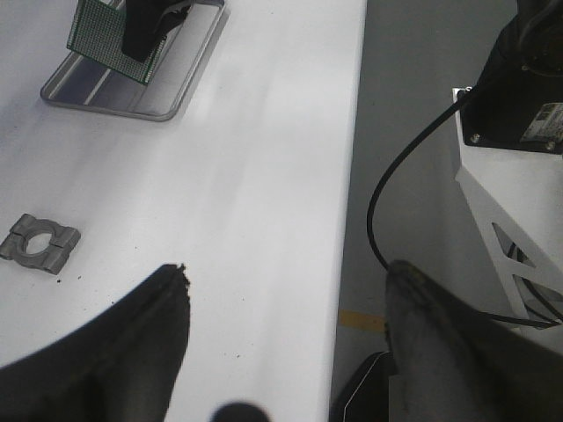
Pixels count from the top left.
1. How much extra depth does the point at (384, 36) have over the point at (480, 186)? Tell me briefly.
That's about 52.6 inches.
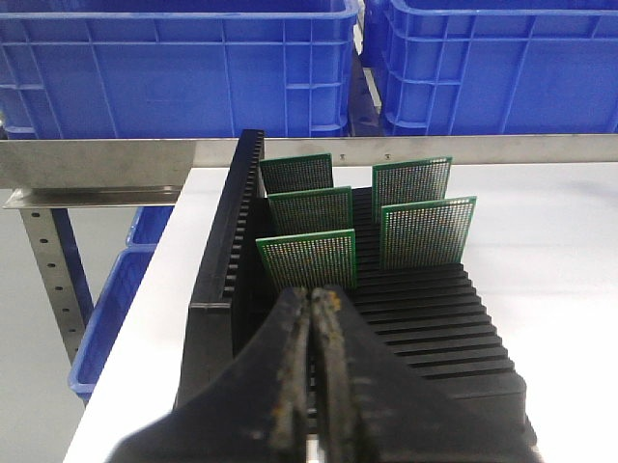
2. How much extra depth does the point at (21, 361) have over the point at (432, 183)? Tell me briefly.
That's about 34.2 inches.
